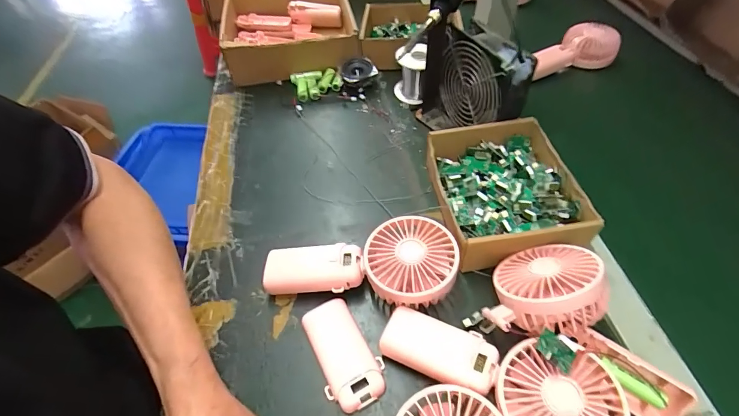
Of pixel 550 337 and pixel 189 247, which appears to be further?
pixel 189 247

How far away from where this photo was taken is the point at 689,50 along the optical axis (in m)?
0.611

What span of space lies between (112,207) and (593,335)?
40.3 centimetres

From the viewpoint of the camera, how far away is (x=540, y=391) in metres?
0.273

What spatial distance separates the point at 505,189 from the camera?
16.20 inches

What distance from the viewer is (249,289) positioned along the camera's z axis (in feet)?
1.272

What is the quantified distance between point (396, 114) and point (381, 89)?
70 mm

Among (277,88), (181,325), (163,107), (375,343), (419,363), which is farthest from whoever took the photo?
(163,107)

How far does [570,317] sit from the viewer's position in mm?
304

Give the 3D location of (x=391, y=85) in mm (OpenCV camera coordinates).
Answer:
(36, -197, 603)

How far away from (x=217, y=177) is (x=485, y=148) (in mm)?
336

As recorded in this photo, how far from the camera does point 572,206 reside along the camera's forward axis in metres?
0.390

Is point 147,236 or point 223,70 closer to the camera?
point 147,236

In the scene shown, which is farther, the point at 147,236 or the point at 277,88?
the point at 277,88

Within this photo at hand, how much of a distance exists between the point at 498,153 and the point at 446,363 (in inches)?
10.36

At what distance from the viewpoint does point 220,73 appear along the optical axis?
63.9 centimetres

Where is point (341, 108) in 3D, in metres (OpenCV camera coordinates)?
(-0.042, -0.152, 0.574)

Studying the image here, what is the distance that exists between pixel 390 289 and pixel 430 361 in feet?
0.221

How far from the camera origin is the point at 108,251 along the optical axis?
0.298 metres

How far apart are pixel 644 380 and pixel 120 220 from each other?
0.431m

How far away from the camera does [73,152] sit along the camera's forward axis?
1.007ft

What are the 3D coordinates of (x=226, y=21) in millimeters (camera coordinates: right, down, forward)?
(-267, -351, 722)

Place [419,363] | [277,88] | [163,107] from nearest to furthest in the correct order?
1. [419,363]
2. [277,88]
3. [163,107]
